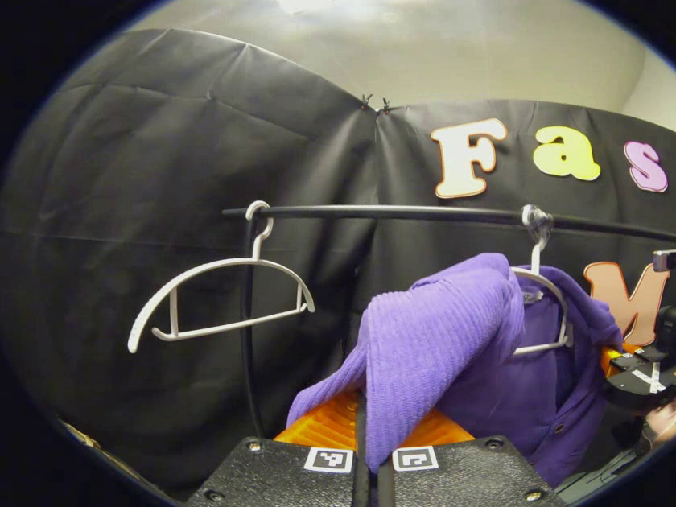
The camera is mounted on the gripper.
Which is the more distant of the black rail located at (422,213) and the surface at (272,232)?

surface at (272,232)

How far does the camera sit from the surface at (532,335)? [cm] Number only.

22.6

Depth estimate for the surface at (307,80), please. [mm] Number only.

694

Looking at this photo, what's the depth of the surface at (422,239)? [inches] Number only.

29.3

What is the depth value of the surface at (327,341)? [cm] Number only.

76.8

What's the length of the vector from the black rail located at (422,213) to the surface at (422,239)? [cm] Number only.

50.2

